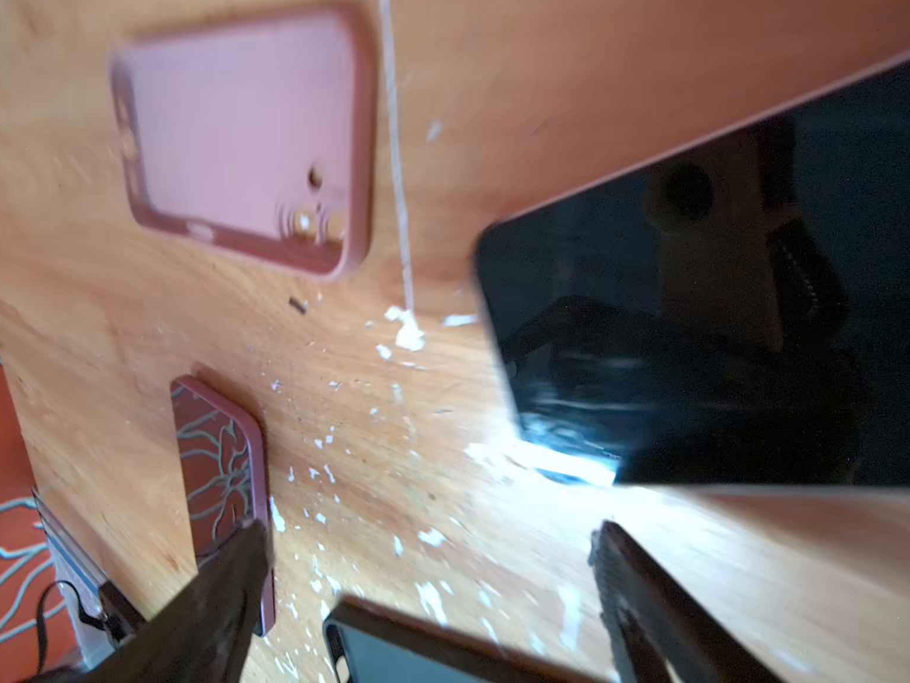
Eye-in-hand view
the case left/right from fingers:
Left 71 mm
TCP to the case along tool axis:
108 mm
